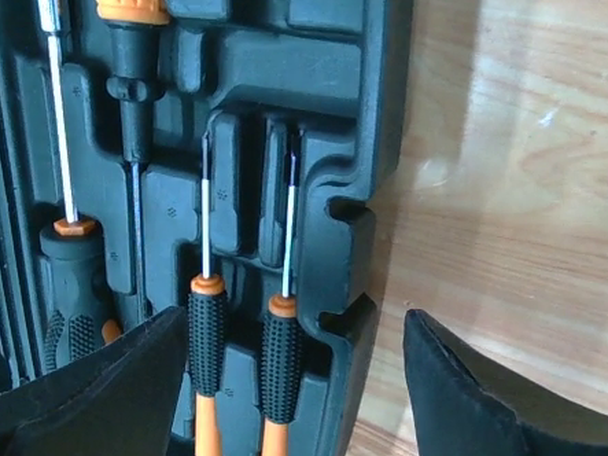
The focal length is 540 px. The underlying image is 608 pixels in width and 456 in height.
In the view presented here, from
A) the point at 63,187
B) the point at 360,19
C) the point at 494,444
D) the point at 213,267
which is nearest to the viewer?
the point at 494,444

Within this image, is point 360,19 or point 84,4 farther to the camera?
point 84,4

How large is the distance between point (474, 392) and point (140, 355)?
0.218 ft

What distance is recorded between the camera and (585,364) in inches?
5.83

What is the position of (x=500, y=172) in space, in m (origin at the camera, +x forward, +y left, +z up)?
(0.144, -0.053, 0.015)

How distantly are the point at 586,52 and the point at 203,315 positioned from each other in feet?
0.429

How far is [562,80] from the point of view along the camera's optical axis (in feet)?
0.430

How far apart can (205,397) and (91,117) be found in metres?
0.103

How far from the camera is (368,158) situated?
0.410ft

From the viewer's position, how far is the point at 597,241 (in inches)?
5.41

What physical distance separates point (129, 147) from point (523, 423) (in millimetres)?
141

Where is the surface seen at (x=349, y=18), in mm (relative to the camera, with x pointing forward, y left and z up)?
(126, -11, 49)

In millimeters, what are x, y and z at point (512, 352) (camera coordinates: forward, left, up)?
(157, -63, -37)

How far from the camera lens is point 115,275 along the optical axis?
19.3 cm

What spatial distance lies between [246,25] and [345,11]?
0.115ft

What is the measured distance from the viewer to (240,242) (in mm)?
161

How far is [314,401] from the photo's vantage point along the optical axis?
165 millimetres

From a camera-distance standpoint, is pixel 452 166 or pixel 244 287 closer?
pixel 452 166

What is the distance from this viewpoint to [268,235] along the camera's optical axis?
15.5 centimetres

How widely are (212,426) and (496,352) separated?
10.4cm

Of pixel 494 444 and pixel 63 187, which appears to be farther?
pixel 63 187

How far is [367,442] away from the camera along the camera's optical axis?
19.4 cm

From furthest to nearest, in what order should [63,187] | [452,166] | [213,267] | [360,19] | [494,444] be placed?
[63,187] > [213,267] > [452,166] > [360,19] > [494,444]
